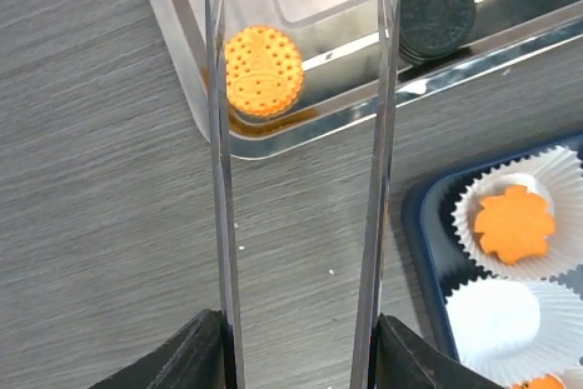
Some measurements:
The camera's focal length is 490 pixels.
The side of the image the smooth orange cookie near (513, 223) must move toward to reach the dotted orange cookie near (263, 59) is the left.
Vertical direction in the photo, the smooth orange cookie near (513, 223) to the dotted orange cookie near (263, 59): up.
